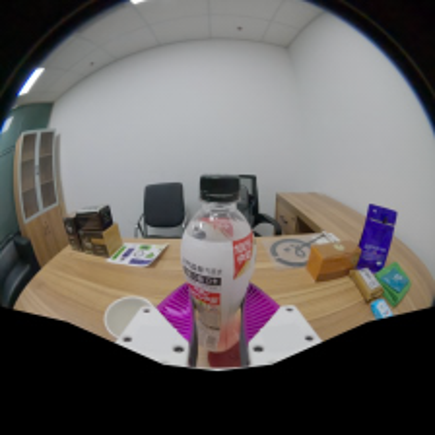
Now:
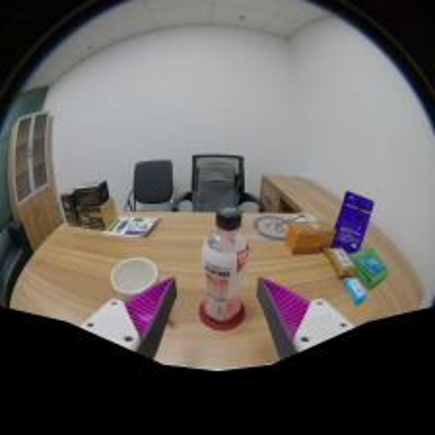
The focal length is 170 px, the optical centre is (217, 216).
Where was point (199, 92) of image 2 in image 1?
[205, 111]
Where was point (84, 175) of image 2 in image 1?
[94, 198]
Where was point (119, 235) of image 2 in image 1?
[123, 264]
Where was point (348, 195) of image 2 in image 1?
[371, 208]
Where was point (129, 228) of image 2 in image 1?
[134, 256]
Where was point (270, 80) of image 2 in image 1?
[276, 94]
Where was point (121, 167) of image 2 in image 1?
[131, 191]
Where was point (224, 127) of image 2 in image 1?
[234, 146]
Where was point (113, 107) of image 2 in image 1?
[120, 128]
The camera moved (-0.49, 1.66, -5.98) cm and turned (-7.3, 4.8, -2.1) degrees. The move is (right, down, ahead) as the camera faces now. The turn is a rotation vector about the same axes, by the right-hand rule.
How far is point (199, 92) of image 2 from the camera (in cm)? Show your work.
Match in image 1: (205, 111)
Lens distortion: too large to triangulate
Estimated depth ≈ 132.4 cm
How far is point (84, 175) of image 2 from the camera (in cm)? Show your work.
Match in image 1: (94, 198)
Lens distortion: too large to triangulate
Estimated depth ≈ 157.2 cm
